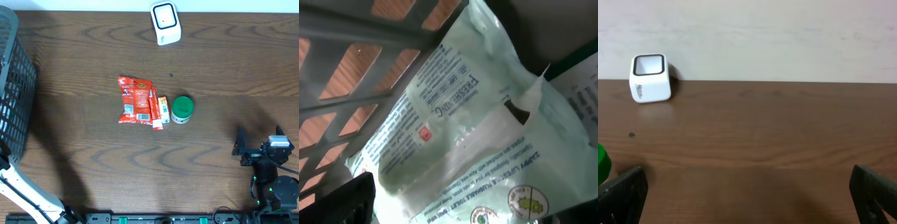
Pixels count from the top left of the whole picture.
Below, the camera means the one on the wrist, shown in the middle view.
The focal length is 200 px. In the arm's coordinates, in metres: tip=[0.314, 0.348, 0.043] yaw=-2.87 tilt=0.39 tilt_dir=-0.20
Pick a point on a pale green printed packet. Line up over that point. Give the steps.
Pale green printed packet: at (474, 130)
Where the gripper would land: (448, 183)
Gap right in the picture ≈ 0.013 m
Gap up in the picture ≈ 0.032 m
Picture right, in the arm's axes = (cos(yaw), sin(yaw)) = (cos(-2.87), sin(-2.87)) = (-0.963, -0.268)
Picture up, in the arm's axes = (-sin(yaw), cos(yaw)) = (0.268, -0.963)
Move = gap right · picture right + gap up · picture up = 0.013 · (-0.963, -0.268) + 0.032 · (0.268, -0.963) = (-0.004, -0.034) m
Target = tip + move = (0.314, 0.348) + (-0.004, -0.034) = (0.310, 0.314) m
Length of the move = √((-0.004)² + (-0.034)²) = 0.034 m
Already lined up (within 0.02 m)? 0.034 ≥ 0.02, so no
